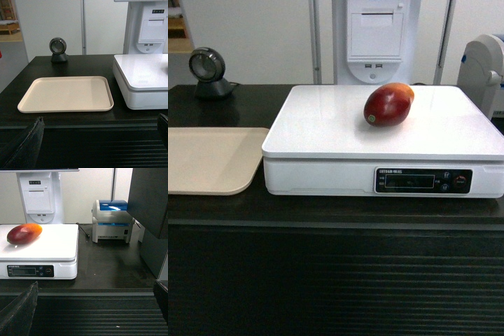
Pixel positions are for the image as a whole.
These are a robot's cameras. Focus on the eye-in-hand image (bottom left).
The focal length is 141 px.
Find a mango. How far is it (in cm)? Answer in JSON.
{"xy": [24, 233], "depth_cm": 42.0}
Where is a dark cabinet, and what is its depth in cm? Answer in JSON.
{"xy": [159, 200], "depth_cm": 30.3}
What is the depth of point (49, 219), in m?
0.682
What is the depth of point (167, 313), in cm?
8.4
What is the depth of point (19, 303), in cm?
7.7
